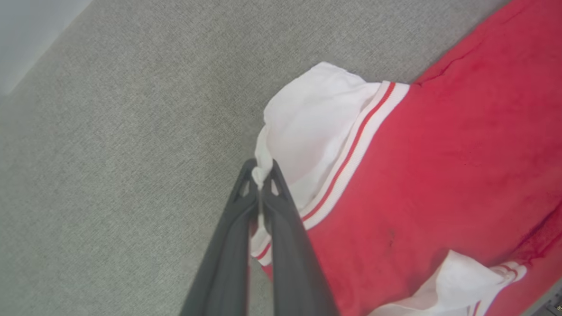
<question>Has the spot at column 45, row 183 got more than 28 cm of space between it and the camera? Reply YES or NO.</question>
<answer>NO.</answer>
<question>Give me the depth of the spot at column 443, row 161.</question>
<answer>18.0 cm.</answer>
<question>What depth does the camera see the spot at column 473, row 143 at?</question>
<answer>18.0 cm.</answer>
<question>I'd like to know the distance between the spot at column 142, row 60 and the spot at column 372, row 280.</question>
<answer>24.6 cm.</answer>
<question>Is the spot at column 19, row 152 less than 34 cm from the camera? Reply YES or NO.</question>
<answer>YES.</answer>
